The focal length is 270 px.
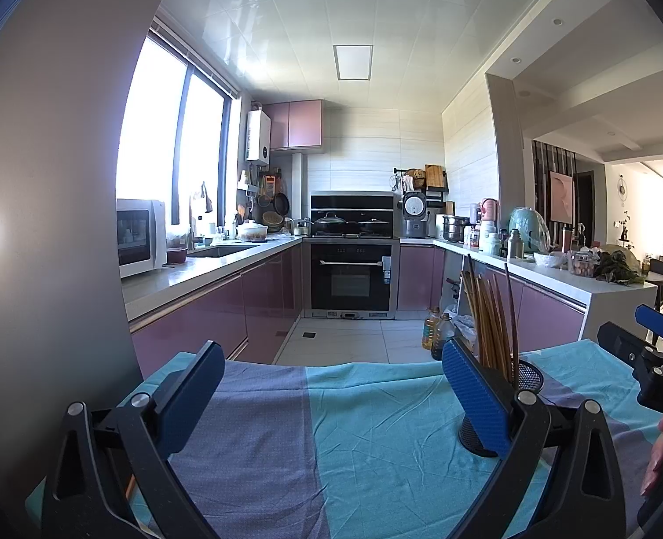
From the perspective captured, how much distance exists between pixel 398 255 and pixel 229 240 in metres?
1.475

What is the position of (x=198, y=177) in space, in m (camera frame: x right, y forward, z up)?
(-1.033, 1.835, 0.706)

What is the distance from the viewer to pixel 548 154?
8.280 ft

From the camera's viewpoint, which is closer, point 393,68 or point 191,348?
point 191,348

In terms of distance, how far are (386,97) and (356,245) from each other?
5.189 feet

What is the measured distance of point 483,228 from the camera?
1717mm

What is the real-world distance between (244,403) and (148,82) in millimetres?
1721

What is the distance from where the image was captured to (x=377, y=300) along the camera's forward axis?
8.281 ft

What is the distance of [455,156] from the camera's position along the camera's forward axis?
2389 millimetres

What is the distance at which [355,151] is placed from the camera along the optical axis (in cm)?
276.5

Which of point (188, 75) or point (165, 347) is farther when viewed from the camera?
point (188, 75)

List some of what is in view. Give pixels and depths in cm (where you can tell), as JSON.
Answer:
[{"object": "grey fridge wall", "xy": [44, 245]}, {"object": "cup", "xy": [524, 377], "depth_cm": 25.5}]

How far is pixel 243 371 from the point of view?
16.78 inches

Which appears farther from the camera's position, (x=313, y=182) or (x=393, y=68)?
(x=313, y=182)

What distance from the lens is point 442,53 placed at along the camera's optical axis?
1.407 m

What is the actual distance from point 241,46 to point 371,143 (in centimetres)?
175.8

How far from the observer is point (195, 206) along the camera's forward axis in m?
1.402

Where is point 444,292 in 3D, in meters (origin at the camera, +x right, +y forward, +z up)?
(0.942, 2.134, -0.195)
